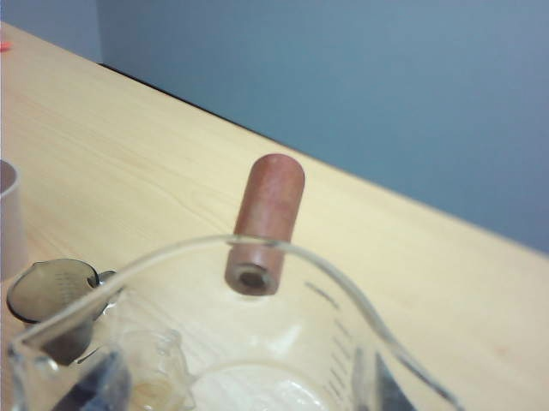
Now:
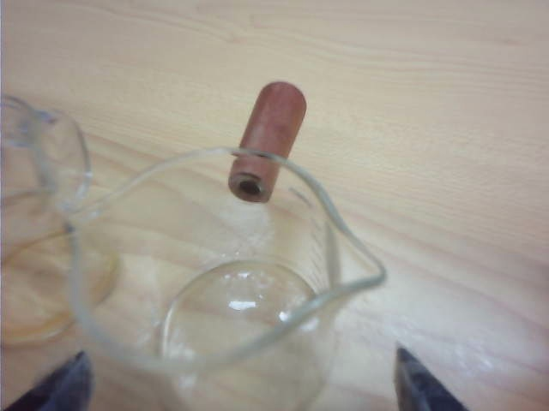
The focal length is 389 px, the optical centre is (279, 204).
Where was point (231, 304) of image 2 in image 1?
out of view
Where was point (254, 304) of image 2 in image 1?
out of view
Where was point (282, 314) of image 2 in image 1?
out of view
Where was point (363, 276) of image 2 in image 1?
out of view
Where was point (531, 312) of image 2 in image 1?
out of view
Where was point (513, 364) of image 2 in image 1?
out of view
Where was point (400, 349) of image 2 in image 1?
out of view
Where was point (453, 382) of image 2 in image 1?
out of view
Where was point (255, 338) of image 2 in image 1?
out of view
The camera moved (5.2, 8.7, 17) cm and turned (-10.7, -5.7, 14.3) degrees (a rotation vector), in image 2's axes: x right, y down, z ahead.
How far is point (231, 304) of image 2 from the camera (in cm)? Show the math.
Match in image 1: out of view, so can't triangulate
Depth by eye ≈ 13.6 cm
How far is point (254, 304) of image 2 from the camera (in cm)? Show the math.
Match in image 1: out of view, so can't triangulate
Depth by eye ≈ 13.5 cm
